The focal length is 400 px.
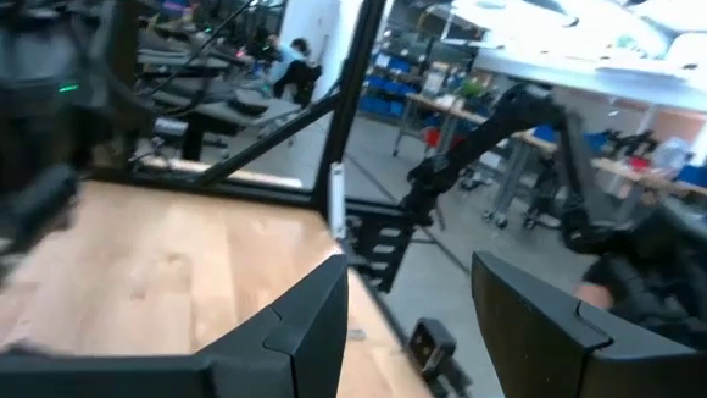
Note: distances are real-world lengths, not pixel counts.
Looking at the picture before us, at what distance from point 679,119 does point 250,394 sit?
18.545 ft

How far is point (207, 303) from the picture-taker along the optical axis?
17.62 inches

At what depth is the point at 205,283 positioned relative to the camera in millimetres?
481

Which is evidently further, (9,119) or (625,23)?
(625,23)

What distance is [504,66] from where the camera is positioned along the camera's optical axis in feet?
17.758

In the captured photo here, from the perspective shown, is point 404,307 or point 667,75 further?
point 667,75

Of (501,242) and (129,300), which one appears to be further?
(501,242)

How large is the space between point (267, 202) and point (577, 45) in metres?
5.726

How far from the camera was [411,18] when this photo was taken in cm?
535.7

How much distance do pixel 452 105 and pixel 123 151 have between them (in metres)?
4.670

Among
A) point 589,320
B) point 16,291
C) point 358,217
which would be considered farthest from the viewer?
point 358,217

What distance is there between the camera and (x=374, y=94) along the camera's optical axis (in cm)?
567.7

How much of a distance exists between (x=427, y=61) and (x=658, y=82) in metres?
2.862

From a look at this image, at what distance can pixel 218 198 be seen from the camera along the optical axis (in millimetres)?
723

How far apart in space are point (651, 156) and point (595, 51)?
2318 mm

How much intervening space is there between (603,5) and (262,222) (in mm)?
5635

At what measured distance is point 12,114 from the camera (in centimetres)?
19.1

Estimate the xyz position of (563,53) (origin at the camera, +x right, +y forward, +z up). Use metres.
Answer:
(2.841, 5.169, 1.969)

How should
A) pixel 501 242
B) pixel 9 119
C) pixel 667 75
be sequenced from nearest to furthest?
pixel 9 119 → pixel 501 242 → pixel 667 75

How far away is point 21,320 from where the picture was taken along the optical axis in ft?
1.171

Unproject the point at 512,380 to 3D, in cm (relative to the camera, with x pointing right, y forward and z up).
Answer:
(3.3, 8.1, -3.8)

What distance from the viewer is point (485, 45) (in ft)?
17.612

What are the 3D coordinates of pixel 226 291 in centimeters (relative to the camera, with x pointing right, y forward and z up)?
(-15.2, 47.8, -11.0)
